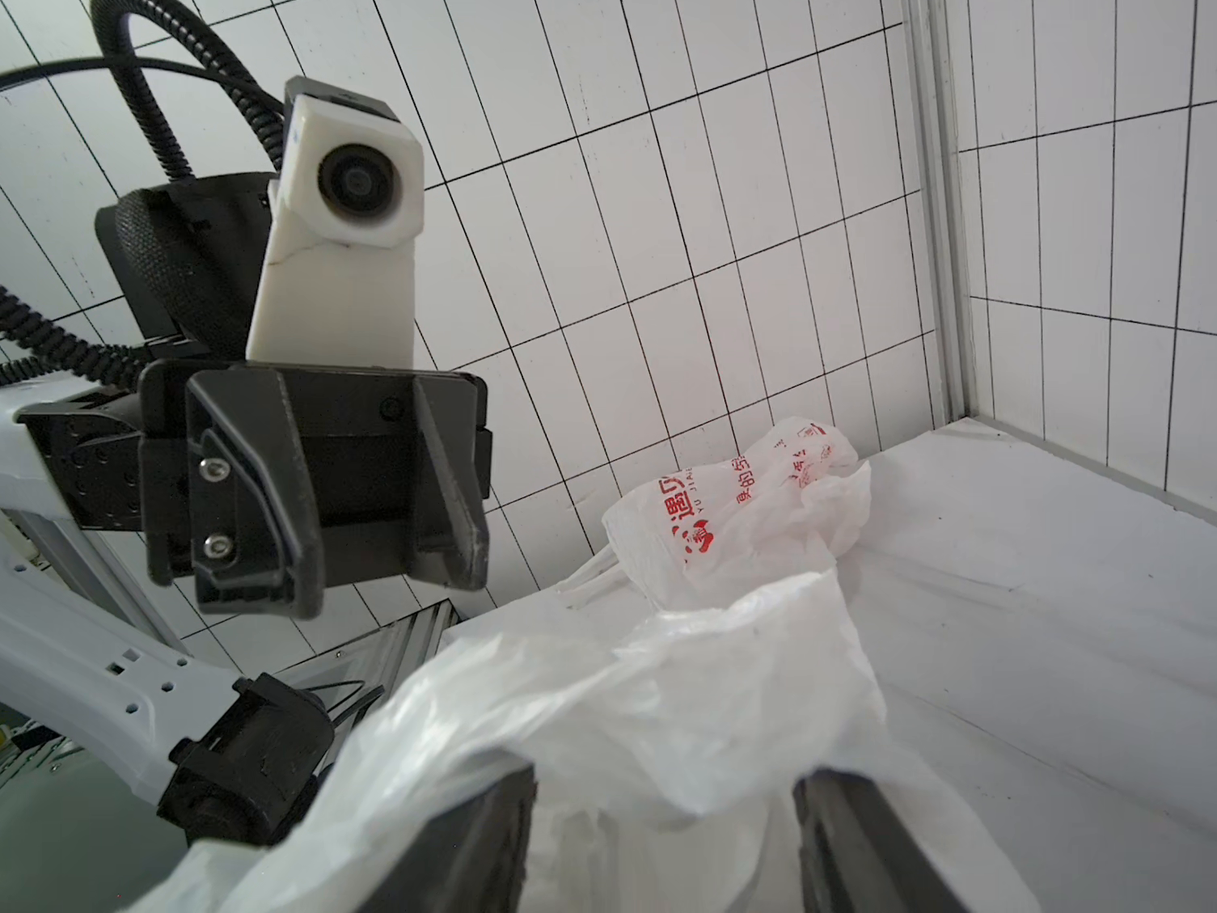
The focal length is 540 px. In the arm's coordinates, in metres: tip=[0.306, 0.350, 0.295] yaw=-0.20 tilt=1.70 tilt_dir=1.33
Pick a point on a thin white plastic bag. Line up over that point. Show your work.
Thin white plastic bag: at (724, 526)
Going straight down, the gripper lands at: (664, 737)
Offset right in the image ≈ 0.011 m
Offset up in the image ≈ 0.391 m
Image right, in the arm's axes = (cos(yaw), sin(yaw)) = (cos(-0.20), sin(-0.20)) = (0.980, -0.199)
Image up, in the arm's axes = (-sin(yaw), cos(yaw)) = (0.199, 0.980)
Move = offset right × image right + offset up × image up = 0.011 × (0.980, -0.199) + 0.391 × (0.199, 0.980) = (0.089, 0.381) m
New position = tip + move = (0.306, 0.350) + (0.089, 0.381) = (0.395, 0.731) m
Length of the move = √(0.089² + 0.381²) = 0.391 m
Already lined up (within 0.02 m)? 0.391 ≥ 0.02, so no
